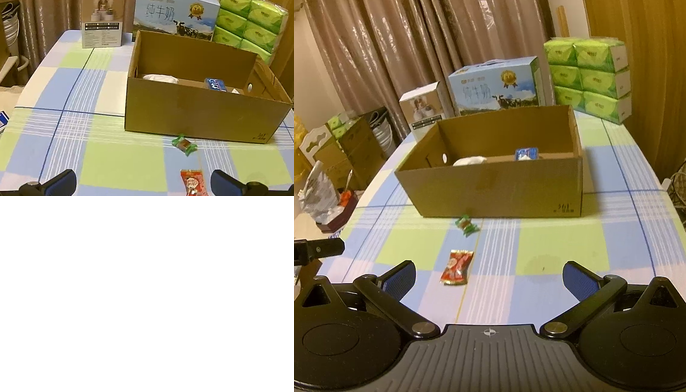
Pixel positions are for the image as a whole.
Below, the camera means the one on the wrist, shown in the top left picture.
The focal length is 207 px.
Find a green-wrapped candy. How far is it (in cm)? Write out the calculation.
Position in the image: (184, 144)
Endpoints: (175, 138), (193, 152)
Apparent span = √((193 - 175)² + (152 - 138)²) = 23 px
Physical span ≈ 4.7 cm
Distance from the camera = focal length · physical span / apparent span = 207 · 4.7 / 23 = 42.3 cm
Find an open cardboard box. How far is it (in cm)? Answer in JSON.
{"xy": [205, 114], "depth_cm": 37.7}
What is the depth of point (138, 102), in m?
0.366
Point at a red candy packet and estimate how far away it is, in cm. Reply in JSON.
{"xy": [193, 187], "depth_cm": 32.8}
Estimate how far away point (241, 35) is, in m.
0.694
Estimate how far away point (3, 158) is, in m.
0.330
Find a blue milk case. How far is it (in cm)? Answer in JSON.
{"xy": [176, 13], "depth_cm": 61.0}
